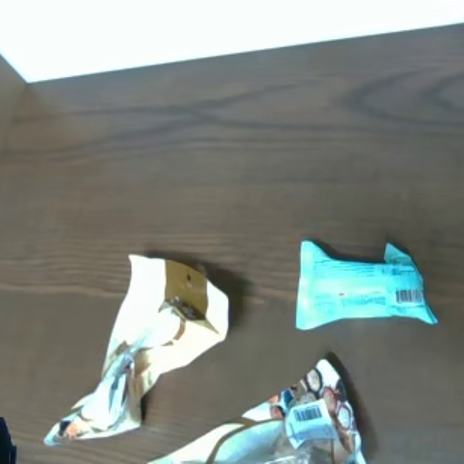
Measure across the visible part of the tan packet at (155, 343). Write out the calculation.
Physical size ≈ 17.9 cm
Endpoints: (113, 434), (191, 267)
Size in the image = sqrt((191 - 113)^2 + (434 - 267)^2) = 184 px
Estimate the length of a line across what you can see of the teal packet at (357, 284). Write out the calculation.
Physical size ≈ 11.0 cm
Endpoints: (300, 284), (422, 284)
Size in the image = 422 - 300 = 122 px
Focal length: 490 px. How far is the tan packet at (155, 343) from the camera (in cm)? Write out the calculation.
Distance = focal length * physical size / size in the image = 490 * 17.9 / 184 = 47.7 cm
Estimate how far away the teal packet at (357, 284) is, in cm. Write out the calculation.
Distance = focal length * physical size / size in the image = 490 * 11.0 / 122 = 44.2 cm
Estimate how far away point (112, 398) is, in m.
0.45
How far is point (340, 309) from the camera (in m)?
0.45
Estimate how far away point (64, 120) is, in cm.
72.2
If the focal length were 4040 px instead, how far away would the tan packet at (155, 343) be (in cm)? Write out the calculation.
Distance = focal length * physical size / size in the image = 4040 * 17.9 / 184 = 393.0 cm
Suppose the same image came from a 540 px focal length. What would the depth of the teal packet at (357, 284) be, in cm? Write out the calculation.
Distance = focal length * physical size / size in the image = 540 * 11.0 / 122 = 48.7 cm
